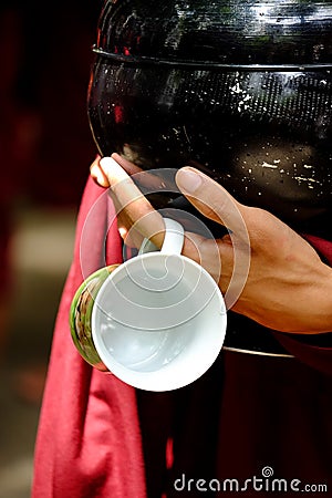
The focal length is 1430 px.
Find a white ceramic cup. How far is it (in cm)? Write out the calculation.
Position in the image: (159, 318)
Edge pixels: (148, 388), (173, 220)
Size in the image = sqrt((173 - 148)**2 + (388 - 220)**2) = 170 px
True size ~ 10.3 cm
Depth = focal length * true size / size in the image = 1430 * 10.3 / 170 = 86.6 cm
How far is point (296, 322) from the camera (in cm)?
88.6
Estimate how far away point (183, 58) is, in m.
0.857
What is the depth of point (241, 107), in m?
0.846
